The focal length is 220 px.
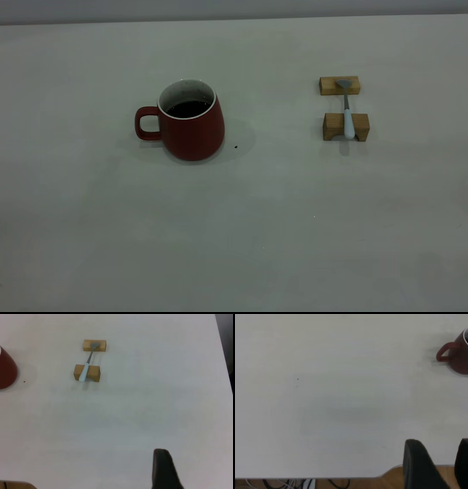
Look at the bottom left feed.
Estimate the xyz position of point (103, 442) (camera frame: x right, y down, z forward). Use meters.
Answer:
(-0.025, 0.092, 0.519)

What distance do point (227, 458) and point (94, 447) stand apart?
0.299 metres

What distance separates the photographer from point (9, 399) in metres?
0.575

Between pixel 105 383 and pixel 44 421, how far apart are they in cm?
18.4

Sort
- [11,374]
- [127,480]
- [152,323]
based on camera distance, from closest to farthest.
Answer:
[127,480]
[11,374]
[152,323]

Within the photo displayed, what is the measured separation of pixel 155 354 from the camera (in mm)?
647

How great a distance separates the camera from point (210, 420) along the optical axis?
545 mm

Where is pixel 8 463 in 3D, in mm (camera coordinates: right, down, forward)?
(-236, 133, 498)

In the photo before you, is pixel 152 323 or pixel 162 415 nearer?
pixel 162 415

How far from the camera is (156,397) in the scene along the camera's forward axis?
57.6cm

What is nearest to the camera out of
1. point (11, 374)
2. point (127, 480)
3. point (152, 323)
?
point (127, 480)

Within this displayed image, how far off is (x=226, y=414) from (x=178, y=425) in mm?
126

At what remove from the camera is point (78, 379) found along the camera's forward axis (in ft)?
1.902

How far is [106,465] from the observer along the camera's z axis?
49.4 centimetres

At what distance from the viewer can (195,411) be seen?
55.6 cm

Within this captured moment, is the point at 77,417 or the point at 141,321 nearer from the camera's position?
the point at 77,417

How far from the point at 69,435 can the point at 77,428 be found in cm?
2.5

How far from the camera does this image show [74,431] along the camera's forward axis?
1.746 feet

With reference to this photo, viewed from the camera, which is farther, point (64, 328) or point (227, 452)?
point (64, 328)

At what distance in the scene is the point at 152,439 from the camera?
522mm

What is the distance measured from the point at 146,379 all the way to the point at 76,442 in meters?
0.253

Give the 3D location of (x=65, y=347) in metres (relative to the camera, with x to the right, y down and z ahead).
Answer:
(-0.145, -0.165, 0.659)

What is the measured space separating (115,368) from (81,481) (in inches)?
12.29
